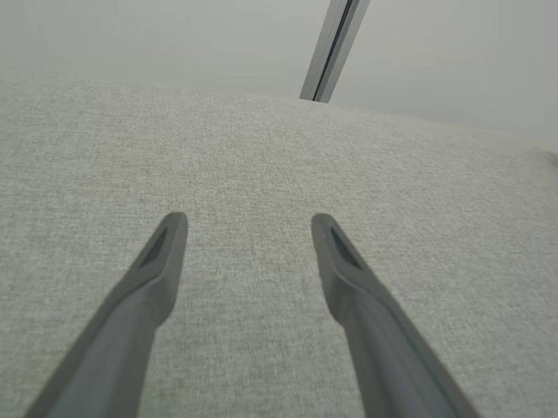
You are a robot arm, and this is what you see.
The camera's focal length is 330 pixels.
Along the camera's viewing axis, point x=194, y=160 is 19.6 cm out.
Along the camera's viewing axis, point x=377, y=75 is 65.2 cm out.
Along the camera's viewing axis, point x=280, y=79 is 61.9 cm out.
